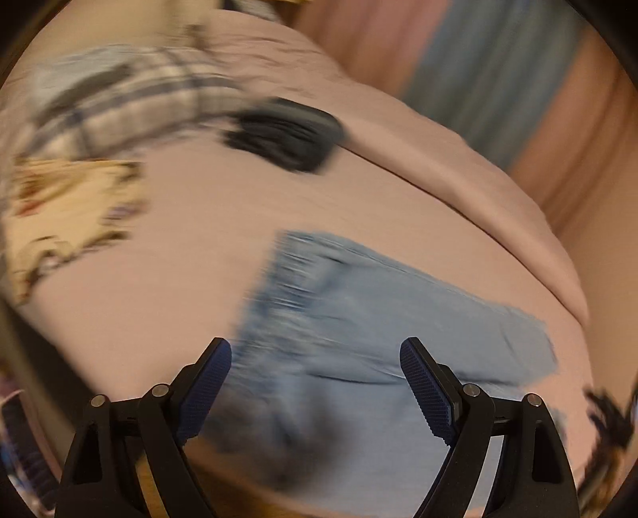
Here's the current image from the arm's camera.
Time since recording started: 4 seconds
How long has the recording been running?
The recording has been running for 4 seconds.

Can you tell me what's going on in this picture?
A two-fingered gripper is held over a pink-covered bed with light-blue denim, a dark folded cloth, a yellow patterned cloth and a plaid pillow on it.

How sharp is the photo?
Somewhat blurry

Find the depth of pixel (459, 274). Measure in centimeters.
38.4 centimeters

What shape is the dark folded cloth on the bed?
Roughly rectangular bundle

